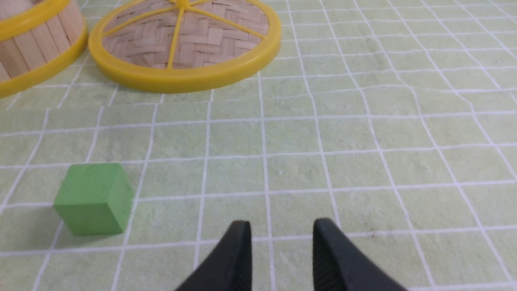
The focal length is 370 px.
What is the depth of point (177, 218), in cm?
24.9
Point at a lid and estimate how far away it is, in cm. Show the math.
Position in the image: (185, 44)
Edge pixels: (89, 46), (279, 46)
Apparent size = 279 - 89 = 190 px
Actual size ≈ 20.1 cm
Distance = focal length * actual size / apparent size = 370 * 20.1 / 190 = 39.1 cm
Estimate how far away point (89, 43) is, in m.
0.39
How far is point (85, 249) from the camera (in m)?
0.23
